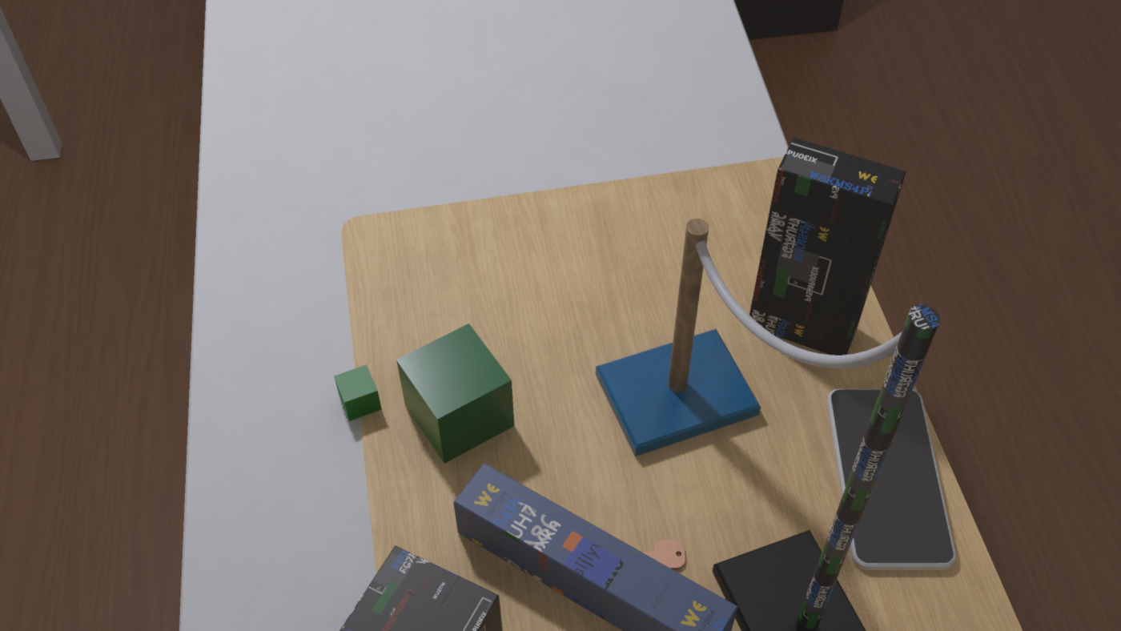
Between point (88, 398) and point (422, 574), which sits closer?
point (422, 574)

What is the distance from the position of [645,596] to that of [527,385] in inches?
8.56

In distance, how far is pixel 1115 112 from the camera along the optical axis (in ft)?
7.569

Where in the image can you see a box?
(822, 245)

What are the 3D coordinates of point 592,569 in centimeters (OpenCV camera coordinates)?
(2.1, 16.6, 80.0)

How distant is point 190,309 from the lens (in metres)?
2.029

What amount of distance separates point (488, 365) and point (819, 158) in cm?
27.5

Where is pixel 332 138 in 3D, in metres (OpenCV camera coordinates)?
(-0.207, -0.162, 1.114)

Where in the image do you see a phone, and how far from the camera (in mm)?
(900,490), 879 mm

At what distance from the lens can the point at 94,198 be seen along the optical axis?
85.91 inches

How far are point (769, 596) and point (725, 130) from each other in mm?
464

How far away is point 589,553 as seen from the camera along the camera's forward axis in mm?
807

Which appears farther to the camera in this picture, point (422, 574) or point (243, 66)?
point (243, 66)

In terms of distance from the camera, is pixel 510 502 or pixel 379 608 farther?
pixel 510 502

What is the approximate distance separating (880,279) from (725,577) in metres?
1.326

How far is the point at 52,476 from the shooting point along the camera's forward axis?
72.32 inches

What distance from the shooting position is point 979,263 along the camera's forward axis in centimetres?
208.2

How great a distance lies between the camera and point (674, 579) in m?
0.796

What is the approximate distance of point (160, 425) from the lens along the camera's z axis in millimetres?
1891
